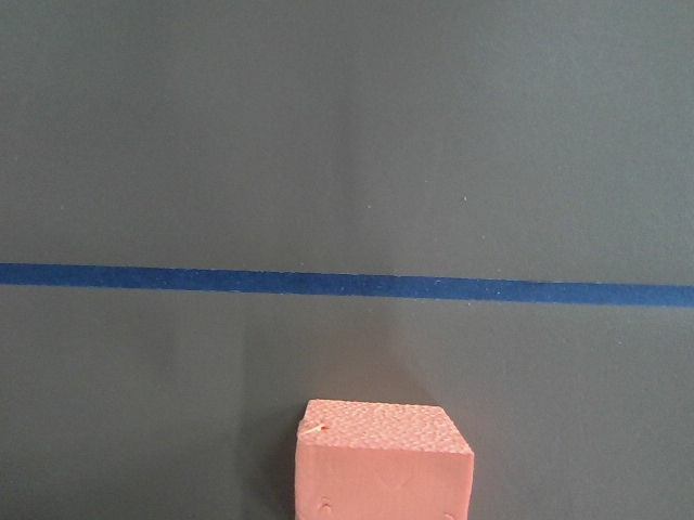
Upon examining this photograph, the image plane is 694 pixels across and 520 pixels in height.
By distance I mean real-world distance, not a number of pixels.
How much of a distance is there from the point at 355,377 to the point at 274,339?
4.0 centimetres

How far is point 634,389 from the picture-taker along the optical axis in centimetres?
22.7

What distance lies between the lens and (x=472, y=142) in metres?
0.231

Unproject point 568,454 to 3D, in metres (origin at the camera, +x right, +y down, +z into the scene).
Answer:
(0.099, 0.086, 0.226)

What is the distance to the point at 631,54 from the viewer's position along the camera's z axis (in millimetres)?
232

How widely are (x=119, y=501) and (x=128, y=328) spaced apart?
3.02 inches

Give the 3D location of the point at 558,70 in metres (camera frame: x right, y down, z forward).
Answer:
(0.097, -0.089, 0.232)

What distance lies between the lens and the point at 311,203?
230mm

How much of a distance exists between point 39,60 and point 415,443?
0.236 meters

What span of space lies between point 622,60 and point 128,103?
229 mm

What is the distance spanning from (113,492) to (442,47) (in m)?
0.251

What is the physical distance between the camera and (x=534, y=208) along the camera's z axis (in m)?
0.230

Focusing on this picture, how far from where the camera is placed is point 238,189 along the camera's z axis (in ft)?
0.755

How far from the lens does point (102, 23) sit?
23.4cm

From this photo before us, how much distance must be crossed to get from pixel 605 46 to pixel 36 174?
0.269 metres

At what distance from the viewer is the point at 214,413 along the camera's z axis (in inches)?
8.90

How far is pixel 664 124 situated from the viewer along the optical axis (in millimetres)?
231

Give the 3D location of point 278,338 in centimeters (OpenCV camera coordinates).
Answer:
(-3.1, 3.4, 22.7)
